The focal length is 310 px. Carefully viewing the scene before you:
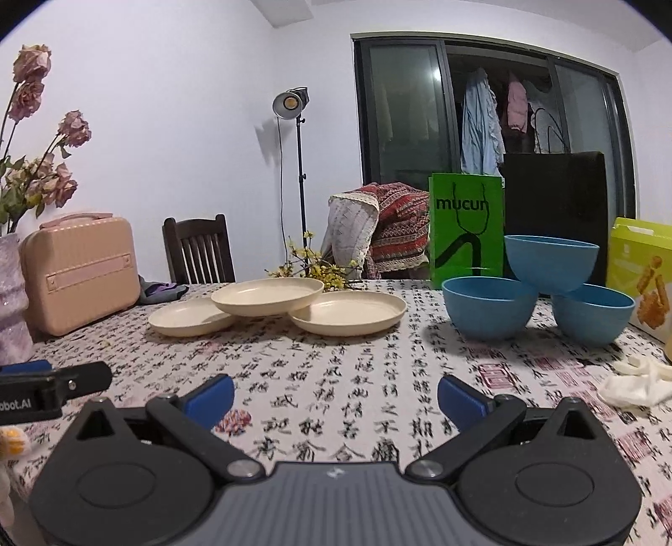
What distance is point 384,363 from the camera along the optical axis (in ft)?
1.252

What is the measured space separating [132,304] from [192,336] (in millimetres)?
372

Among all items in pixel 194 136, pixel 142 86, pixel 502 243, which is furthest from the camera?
pixel 194 136

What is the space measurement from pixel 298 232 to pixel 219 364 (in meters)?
1.770

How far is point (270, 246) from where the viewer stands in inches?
81.98

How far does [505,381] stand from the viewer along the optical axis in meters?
0.309

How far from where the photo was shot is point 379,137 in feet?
6.739

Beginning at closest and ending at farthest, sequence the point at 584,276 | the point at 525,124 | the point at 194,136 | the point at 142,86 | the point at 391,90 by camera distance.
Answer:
the point at 584,276 < the point at 142,86 < the point at 194,136 < the point at 391,90 < the point at 525,124

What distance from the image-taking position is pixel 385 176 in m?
2.137

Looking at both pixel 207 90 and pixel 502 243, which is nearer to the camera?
pixel 502 243

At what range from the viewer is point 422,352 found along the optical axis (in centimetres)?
40.4

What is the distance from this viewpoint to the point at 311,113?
1931mm

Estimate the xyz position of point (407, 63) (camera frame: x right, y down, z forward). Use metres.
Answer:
(0.540, -1.842, 1.829)

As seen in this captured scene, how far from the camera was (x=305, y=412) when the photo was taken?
0.289 m

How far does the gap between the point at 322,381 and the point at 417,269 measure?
1.111m

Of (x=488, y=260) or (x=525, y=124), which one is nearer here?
(x=488, y=260)

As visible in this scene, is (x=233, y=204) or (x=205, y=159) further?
(x=233, y=204)

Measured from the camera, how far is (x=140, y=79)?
0.770 meters

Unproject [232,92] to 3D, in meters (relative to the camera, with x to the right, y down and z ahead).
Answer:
(-0.599, -1.210, 1.419)

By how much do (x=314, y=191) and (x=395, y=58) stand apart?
1.300 m

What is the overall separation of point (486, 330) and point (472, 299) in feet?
0.175

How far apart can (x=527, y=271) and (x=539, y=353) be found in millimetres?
115

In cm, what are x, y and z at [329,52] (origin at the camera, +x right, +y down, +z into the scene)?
(-5.6, -189.7, 180.2)
